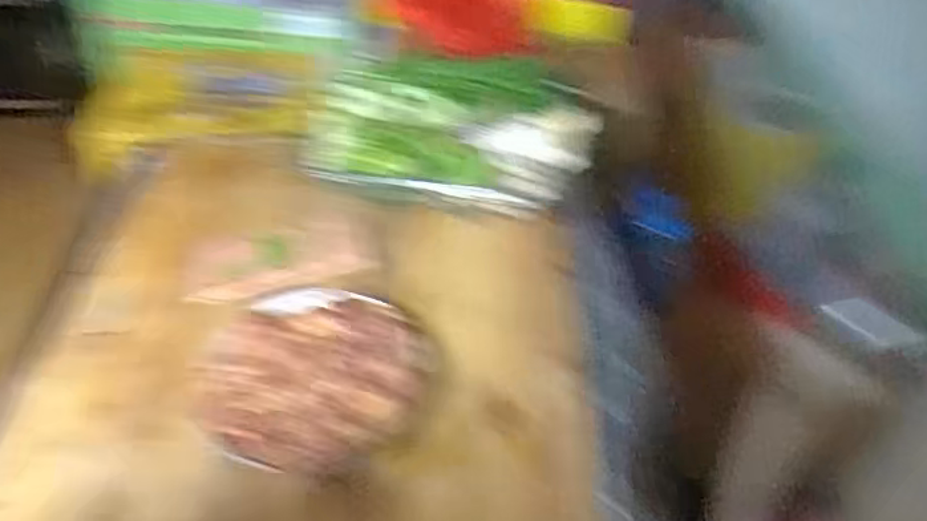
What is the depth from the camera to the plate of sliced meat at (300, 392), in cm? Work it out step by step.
Edge pixels: (199, 380), (431, 380)
Real size parallel to the image plane: about 18.8 cm
Size in pixels = 431 - 199 = 232 px
Focal length: about 750 px
Depth = focal length * real size / size in pixels = 750 * 18.8 / 232 = 60.8 cm
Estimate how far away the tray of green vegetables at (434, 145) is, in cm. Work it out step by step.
Edge pixels: (310, 115), (591, 158)
Real size parallel to the image plane: about 30.7 cm
Size in pixels = sqrt((591 - 310)^2 + (158 - 115)^2) = 284 px
Depth = focal length * real size / size in pixels = 750 * 30.7 / 284 = 81.1 cm
